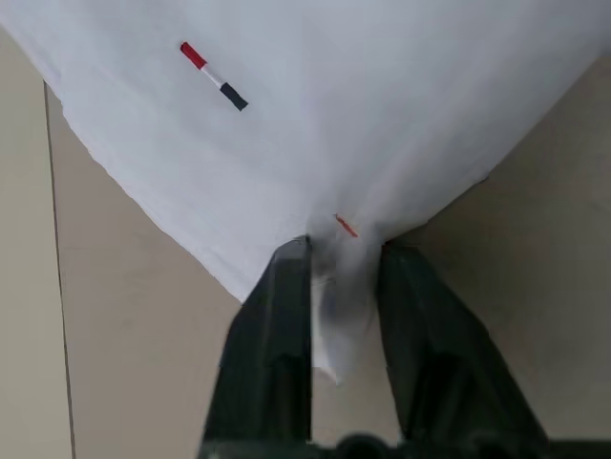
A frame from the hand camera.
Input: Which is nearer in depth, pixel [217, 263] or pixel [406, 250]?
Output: Pixel [406, 250]
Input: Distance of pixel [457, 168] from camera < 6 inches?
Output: Yes
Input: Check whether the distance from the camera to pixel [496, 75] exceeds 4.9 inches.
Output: No
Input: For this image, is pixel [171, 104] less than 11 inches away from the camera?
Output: Yes
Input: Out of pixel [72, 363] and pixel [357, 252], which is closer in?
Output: Pixel [357, 252]
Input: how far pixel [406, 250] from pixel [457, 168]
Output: ~0.9 inches
